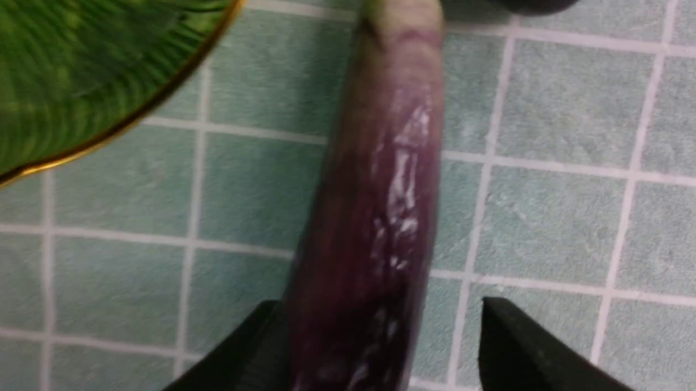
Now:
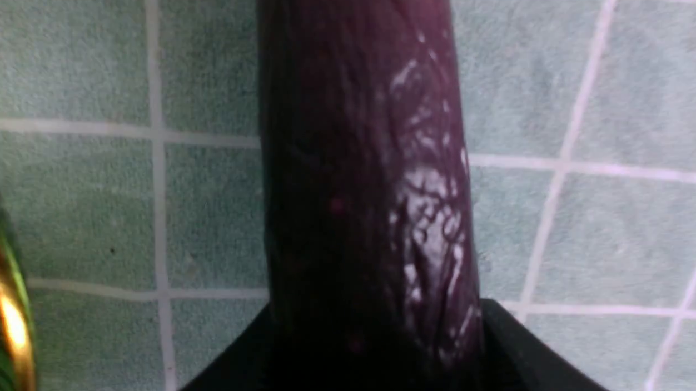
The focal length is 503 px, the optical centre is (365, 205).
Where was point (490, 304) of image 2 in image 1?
on the gripper
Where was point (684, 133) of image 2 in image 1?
out of view
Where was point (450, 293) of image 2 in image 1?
moved
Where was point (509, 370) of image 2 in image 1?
on the gripper
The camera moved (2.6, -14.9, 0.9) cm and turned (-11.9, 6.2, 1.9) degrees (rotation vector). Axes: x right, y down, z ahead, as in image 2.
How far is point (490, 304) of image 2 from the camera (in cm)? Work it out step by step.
Same point in image 1: it moves with the camera, so can't triangulate
Estimated depth ~ 10.9 cm
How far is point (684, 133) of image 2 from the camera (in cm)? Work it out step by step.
Same point in image 1: out of view, so can't triangulate
Estimated depth ~ 11.7 cm
